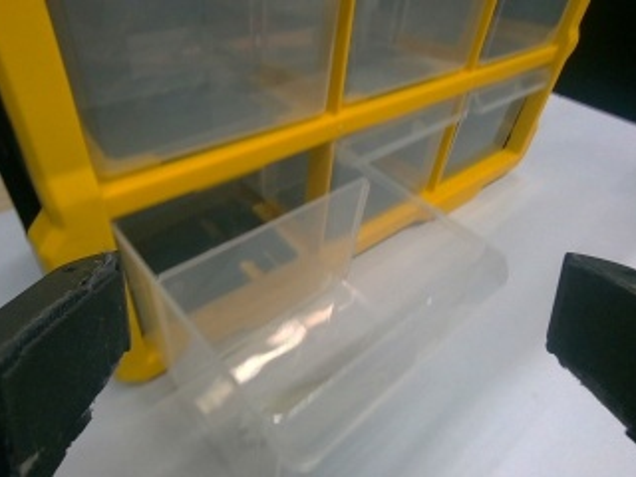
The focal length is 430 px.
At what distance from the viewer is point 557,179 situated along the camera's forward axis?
432mm

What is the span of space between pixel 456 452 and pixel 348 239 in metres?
0.121

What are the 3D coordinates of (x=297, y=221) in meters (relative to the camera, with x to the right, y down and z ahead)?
(-0.009, -0.007, 0.189)

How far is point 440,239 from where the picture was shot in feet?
0.640

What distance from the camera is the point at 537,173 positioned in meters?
0.437

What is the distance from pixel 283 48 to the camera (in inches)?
6.95

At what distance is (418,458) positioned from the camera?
8.46 inches

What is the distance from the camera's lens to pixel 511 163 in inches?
16.02

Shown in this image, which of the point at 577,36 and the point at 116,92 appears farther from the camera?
the point at 577,36

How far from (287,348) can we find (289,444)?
137 mm

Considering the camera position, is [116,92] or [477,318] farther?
[477,318]

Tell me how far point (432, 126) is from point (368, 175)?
83 millimetres

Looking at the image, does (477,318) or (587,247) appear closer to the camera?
(477,318)

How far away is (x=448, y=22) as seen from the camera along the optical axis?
0.798 feet

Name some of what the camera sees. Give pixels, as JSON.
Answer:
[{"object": "clear drawer", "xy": [317, 326]}]

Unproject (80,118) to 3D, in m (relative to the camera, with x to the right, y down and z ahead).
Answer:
(-0.077, -0.039, 0.136)

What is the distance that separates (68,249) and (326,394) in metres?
0.100

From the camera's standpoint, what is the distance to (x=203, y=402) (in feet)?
0.565
